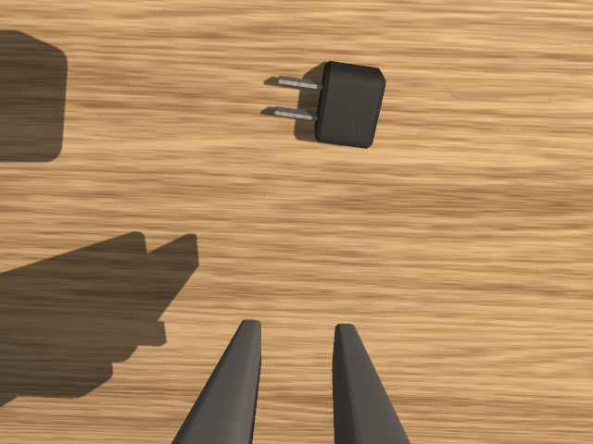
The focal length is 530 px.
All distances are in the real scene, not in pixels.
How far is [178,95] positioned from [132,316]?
0.13 metres

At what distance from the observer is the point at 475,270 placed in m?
0.26

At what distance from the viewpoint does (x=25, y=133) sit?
231 millimetres

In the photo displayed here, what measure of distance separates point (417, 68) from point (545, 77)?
0.05 m

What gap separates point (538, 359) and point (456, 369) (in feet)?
0.15

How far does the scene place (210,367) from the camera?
0.30m

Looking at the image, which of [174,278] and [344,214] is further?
[174,278]

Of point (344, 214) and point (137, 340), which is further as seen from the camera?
point (137, 340)

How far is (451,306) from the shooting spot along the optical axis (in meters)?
0.27

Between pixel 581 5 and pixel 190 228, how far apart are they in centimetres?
18.9

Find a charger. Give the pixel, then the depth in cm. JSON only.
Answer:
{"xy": [343, 104], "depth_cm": 20.2}

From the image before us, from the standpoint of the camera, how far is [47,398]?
313mm

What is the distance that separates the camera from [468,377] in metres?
0.30

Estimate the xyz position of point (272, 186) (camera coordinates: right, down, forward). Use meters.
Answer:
(-0.011, -0.016, 0.242)

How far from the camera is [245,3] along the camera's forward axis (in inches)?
7.99

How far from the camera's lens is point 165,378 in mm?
304

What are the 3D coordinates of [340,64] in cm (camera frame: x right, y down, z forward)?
(1.7, -6.2, 20.6)

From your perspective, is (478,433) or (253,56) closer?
(253,56)
